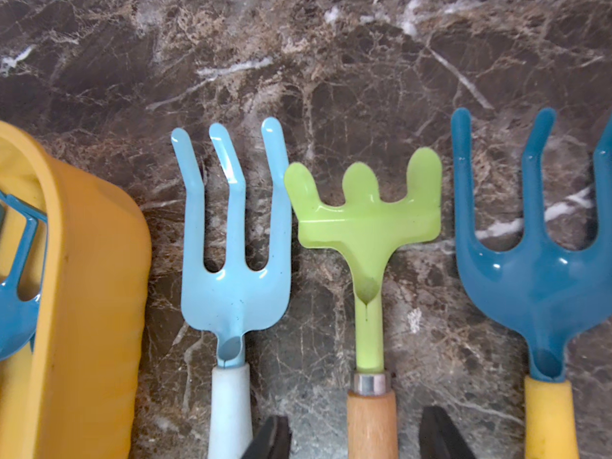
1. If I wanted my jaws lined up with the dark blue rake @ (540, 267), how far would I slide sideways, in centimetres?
right by 9
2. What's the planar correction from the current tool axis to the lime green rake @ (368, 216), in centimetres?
right by 1, up by 3
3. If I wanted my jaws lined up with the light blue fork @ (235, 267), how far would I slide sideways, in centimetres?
left by 6
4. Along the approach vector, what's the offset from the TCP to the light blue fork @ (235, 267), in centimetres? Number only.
9
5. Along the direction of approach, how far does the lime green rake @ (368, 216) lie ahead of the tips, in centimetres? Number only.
9
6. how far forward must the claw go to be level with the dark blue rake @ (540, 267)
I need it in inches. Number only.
3
